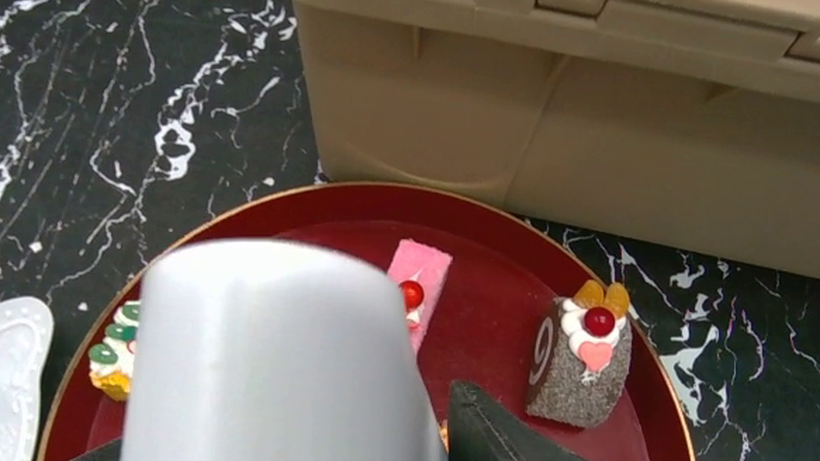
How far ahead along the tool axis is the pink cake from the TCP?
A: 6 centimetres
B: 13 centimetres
B: 13 centimetres
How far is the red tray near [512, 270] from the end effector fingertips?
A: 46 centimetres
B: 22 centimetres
B: 22 centimetres
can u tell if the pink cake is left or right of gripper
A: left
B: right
B: right
